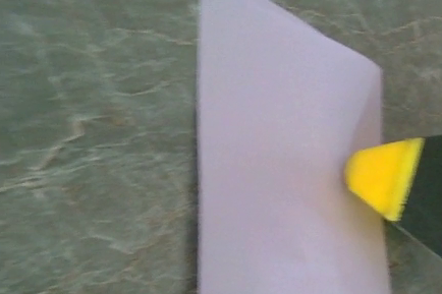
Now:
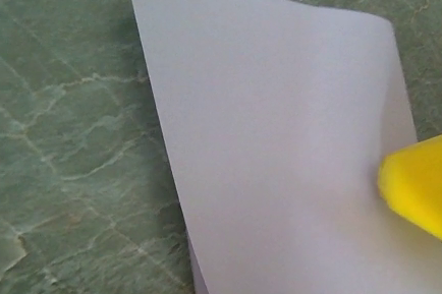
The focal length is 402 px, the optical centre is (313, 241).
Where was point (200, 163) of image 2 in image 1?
[210, 111]
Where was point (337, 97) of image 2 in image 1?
[315, 96]
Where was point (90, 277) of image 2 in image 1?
[120, 164]
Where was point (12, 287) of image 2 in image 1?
[68, 154]
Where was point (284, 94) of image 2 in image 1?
[277, 82]
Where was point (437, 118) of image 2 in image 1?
[386, 133]
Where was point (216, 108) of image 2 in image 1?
[228, 77]
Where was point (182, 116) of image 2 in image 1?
[204, 76]
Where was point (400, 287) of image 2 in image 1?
[337, 245]
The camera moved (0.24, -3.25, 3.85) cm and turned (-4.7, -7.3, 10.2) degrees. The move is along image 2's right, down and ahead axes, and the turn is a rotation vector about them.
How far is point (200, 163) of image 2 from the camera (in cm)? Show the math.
In image 1: (210, 111)
Lens distortion: small
Corrected for the turn = (210, 111) rotated by (4.7, 7.3, -10.2) degrees = (237, 94)
Shift in y = 94 - 163 = -69 px
Pixels from centre = 94 - 241 = -147 px
Depth = (focal length · move down - pixels from centre · move ahead) / shift = (402 · (-3.25) - (-147) · 3.85) / (-69) = (-1306.5 - (-565.95)) / (-69) = -740.55 / (-69) = 10.7 cm
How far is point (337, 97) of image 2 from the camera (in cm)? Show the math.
In image 1: (315, 96)
Lens distortion: small
Corrected for the turn = (315, 96) rotated by (4.7, 7.3, -10.2) degrees = (337, 54)
Shift in y = 54 - 97 = -43 px
Pixels from centre = 54 - 241 = -187 px
Depth = (focal length · move down - pixels from centre · move ahead) / shift = (402 · (-3.25) - (-187) · 3.85) / (-43) = (-1306.5 - (-719.95)) / (-43) = -586.55 / (-43) = 13.6 cm
